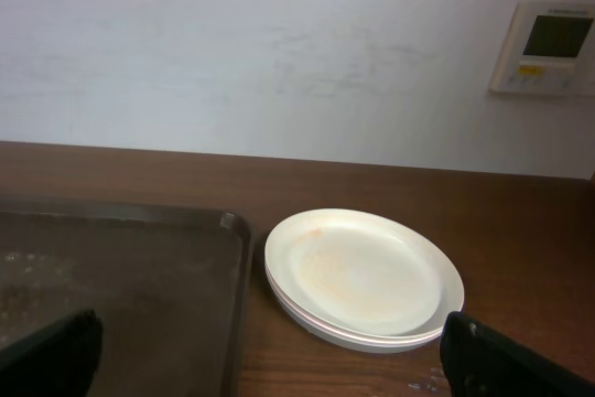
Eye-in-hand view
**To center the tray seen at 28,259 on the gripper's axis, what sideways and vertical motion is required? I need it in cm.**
Left: 24.5 cm, down: 13.5 cm.

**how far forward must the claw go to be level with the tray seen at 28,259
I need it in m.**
0.226 m.

